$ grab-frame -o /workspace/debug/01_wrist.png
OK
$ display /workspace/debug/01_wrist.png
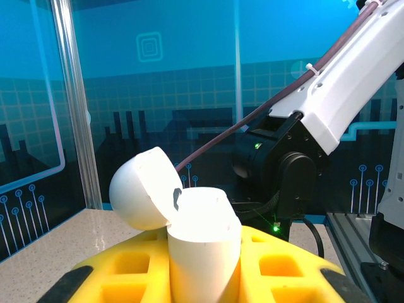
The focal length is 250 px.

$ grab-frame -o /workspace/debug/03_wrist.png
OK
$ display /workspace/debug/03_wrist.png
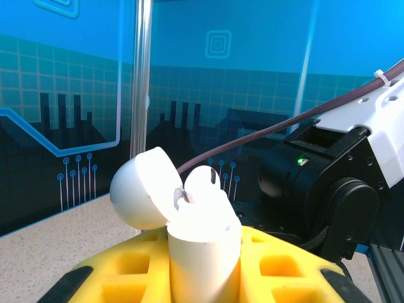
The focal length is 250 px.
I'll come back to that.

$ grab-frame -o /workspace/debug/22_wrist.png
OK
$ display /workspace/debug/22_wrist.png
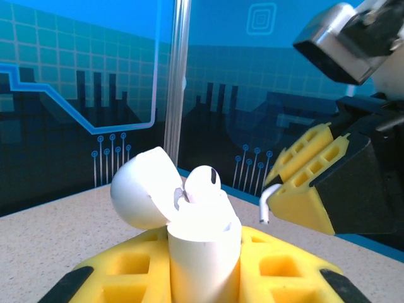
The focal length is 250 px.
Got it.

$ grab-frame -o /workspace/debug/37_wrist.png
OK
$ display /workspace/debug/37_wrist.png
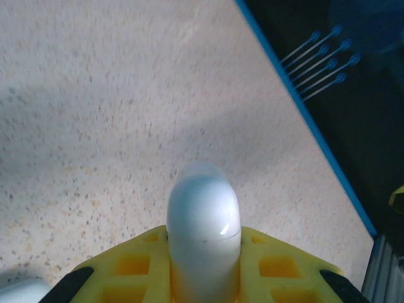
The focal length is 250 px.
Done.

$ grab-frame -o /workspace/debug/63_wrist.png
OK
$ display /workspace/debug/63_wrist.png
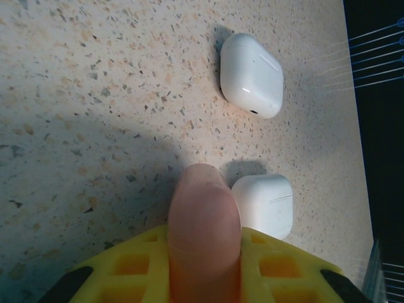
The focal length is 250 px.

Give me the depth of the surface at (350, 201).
395 millimeters

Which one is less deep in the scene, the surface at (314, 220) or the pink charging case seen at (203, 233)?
The pink charging case seen at (203, 233)

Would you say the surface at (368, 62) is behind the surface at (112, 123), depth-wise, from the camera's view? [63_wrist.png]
Yep

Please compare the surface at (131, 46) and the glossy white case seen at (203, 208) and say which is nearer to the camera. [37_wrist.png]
The glossy white case seen at (203, 208)

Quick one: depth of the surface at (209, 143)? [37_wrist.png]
332 millimeters

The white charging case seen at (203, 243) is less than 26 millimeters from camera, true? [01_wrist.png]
Nope

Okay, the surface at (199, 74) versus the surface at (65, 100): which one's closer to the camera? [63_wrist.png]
The surface at (65, 100)

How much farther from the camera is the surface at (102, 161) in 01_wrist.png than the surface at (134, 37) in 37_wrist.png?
484 millimeters

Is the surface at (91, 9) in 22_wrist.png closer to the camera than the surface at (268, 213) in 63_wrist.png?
Nope

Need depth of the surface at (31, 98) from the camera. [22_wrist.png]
503 millimeters

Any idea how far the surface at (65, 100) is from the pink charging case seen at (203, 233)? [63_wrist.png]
64 millimeters

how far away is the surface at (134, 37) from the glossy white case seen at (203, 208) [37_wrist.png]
316 millimeters

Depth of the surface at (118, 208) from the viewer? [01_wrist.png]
71 millimeters

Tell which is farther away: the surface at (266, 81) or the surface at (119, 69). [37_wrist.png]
The surface at (266, 81)

